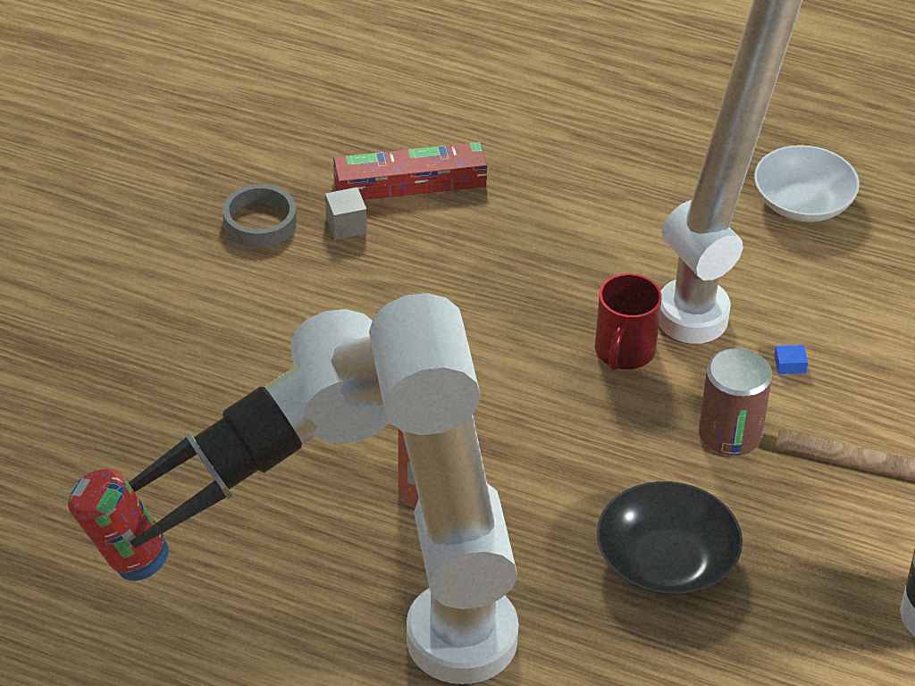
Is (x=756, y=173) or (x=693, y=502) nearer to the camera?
(x=693, y=502)

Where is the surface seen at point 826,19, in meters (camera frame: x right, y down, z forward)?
(0.514, -0.451, 3.342)

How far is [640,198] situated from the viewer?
10.087ft

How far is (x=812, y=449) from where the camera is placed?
2751 millimetres

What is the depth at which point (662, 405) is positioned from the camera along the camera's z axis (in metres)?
2.823

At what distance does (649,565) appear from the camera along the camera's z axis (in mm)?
2648

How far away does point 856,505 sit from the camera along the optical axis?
2720mm

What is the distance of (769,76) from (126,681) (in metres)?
0.959

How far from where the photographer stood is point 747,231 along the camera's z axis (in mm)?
3035

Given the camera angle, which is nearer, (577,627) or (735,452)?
(577,627)

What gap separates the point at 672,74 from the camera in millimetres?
3251

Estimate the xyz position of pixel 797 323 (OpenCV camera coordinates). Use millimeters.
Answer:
(414, -23, 2922)

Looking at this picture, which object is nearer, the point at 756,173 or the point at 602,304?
the point at 602,304

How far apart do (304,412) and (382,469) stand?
16.56 inches

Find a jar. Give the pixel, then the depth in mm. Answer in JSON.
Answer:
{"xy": [117, 523], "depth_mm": 2305}

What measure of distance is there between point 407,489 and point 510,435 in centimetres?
16.5

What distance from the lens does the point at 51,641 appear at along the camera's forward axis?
2565mm

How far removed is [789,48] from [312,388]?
122.0 centimetres
